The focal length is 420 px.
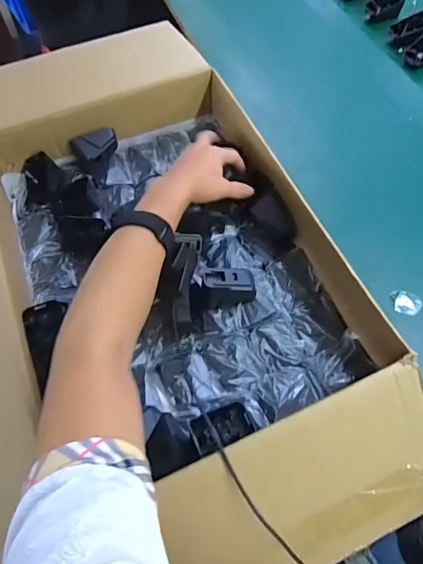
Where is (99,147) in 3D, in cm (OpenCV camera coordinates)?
(-16.8, -20.2, 63.2)

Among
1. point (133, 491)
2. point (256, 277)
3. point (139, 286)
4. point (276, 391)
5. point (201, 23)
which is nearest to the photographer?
point (133, 491)

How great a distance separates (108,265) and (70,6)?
1032 millimetres

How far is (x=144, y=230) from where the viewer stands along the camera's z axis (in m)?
0.414

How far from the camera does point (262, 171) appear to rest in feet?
1.879

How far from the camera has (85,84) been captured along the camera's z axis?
2.502ft

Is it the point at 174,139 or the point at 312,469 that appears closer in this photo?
the point at 312,469

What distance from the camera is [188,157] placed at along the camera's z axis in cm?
52.2

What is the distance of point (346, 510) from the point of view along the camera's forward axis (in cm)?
42.7

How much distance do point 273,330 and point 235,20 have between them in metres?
0.722

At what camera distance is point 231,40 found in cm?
87.6

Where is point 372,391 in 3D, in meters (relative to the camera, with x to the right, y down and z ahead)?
(0.155, 0.105, 0.406)

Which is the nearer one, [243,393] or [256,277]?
[243,393]

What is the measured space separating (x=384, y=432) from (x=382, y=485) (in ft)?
0.192

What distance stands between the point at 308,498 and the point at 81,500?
0.258 meters

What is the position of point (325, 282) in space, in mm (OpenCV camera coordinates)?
(144, 1, 531)

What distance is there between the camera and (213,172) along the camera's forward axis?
525 millimetres

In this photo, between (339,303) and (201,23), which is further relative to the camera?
(201,23)

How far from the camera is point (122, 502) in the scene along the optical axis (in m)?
0.246

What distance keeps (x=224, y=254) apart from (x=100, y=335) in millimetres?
272

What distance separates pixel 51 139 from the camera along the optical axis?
2.096 feet

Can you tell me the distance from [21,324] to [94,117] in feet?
1.227

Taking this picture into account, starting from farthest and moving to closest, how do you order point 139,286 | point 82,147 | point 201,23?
point 201,23
point 82,147
point 139,286
